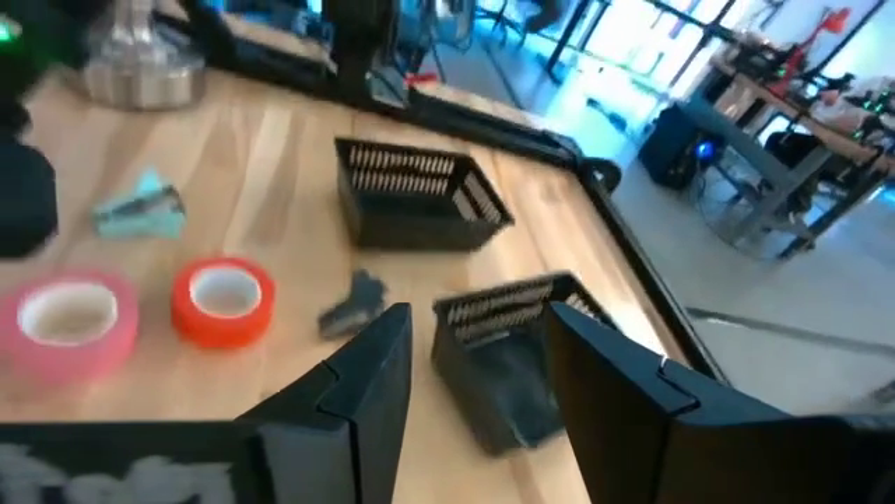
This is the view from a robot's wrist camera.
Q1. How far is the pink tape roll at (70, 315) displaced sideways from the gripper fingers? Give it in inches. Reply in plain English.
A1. Taken left-right from the claw, the pink tape roll at (70, 315) is located 9.1 in left.

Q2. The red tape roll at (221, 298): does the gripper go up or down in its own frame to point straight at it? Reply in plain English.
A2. To aim directly at the red tape roll at (221, 298), the end effector must shift, in its own frame, down.

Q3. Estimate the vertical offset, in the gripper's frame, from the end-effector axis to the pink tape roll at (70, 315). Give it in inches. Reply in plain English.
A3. The up/down offset of the pink tape roll at (70, 315) from the tool axis, in gripper coordinates, is 2.9 in down.

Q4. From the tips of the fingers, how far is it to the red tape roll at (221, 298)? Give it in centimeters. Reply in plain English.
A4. The Euclidean distance from the gripper fingertips to the red tape roll at (221, 298) is 26.1 cm.

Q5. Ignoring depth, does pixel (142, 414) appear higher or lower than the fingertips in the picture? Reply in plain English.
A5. In the picture, pixel (142, 414) appears lower than the fingertips.

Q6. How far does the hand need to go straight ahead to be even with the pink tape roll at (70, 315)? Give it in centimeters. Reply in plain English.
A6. In the gripper's forward direction, the gap from the tips to the pink tape roll at (70, 315) measures 14.0 cm.

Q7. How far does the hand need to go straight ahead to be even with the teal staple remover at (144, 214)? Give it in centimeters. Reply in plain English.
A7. Looking down the gripper's axis, the fingertips are behind the teal staple remover at (144, 214) by 21.3 cm.

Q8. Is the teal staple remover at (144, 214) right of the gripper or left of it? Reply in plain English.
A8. In the photo, the teal staple remover at (144, 214) is found to the left of the gripper.

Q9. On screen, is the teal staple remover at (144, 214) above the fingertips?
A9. Yes.

